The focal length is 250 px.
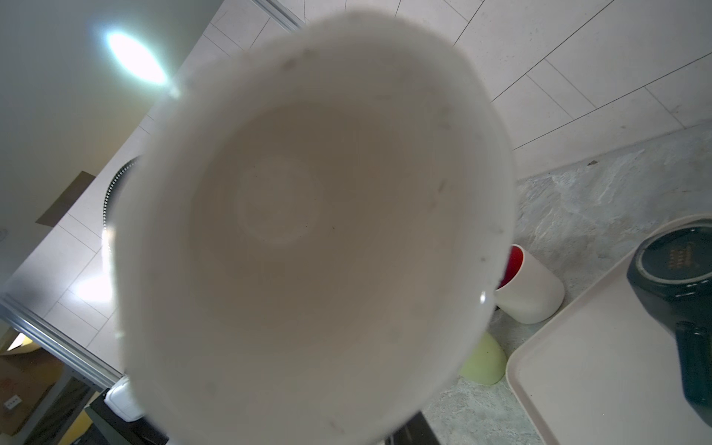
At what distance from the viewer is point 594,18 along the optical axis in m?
0.34

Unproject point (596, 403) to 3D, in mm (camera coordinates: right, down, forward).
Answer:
(259, 155, 253)

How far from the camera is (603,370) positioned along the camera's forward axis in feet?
0.86

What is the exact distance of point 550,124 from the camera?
49.4cm

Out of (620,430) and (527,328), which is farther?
(527,328)

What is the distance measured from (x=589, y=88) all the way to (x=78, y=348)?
126.9 centimetres

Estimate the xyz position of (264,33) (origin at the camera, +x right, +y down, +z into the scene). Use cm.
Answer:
(-22.6, -56.2, 72.6)

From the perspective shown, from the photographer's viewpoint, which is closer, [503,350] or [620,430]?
[620,430]

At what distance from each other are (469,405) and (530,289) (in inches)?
7.39

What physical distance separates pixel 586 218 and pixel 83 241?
1137mm

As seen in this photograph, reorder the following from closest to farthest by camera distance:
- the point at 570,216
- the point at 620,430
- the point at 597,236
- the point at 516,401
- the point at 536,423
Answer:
the point at 620,430
the point at 536,423
the point at 516,401
the point at 597,236
the point at 570,216

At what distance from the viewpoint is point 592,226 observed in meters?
0.38

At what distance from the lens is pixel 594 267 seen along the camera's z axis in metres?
0.34

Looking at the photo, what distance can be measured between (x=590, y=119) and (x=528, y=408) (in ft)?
1.52

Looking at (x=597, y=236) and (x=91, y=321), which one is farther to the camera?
(x=91, y=321)

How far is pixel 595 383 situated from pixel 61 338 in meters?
1.13

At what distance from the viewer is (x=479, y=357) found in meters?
0.35

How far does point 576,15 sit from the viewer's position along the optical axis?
1.145 ft

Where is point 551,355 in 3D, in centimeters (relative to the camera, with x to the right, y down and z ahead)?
(26.7, 13.8, 31.7)

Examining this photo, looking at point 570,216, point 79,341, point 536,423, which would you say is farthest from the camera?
point 79,341

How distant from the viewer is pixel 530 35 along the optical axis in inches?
15.70

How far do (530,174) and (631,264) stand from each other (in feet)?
1.72

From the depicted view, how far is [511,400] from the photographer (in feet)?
1.08
